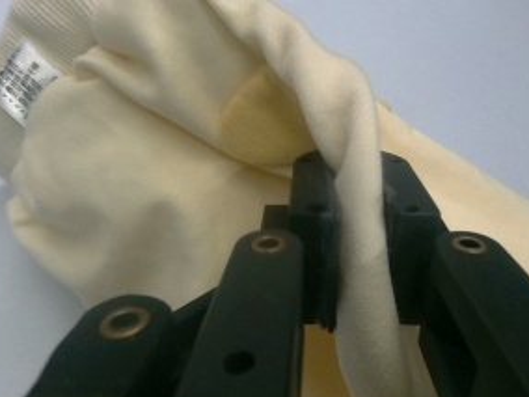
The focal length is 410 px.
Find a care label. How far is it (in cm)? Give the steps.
Pixel: (19, 79)
Endpoints: (2, 109), (41, 54)
Span in the image = sqrt((41 - 2)**2 + (109 - 54)**2) = 67 px
True span ~ 2.3 cm
Depth = focal length * true span / span in the image = 410 * 2.3 / 67 = 14.1 cm
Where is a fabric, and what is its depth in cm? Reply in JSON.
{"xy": [362, 245], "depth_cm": 9.0}
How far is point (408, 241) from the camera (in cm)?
8.7
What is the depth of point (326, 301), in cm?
9.2
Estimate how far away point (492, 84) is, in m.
0.289
